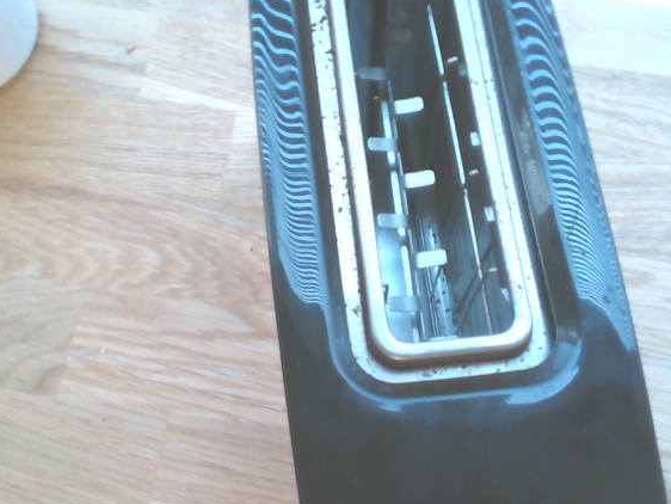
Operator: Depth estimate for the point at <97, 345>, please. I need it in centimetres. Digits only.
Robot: 30.5
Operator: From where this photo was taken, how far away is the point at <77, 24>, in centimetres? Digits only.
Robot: 35.6
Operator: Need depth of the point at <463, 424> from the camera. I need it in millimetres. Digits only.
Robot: 148
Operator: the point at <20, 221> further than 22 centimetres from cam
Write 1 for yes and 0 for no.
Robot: 1
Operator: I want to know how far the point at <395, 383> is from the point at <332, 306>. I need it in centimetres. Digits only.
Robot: 2.1
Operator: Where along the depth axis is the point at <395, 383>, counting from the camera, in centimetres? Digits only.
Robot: 15.3
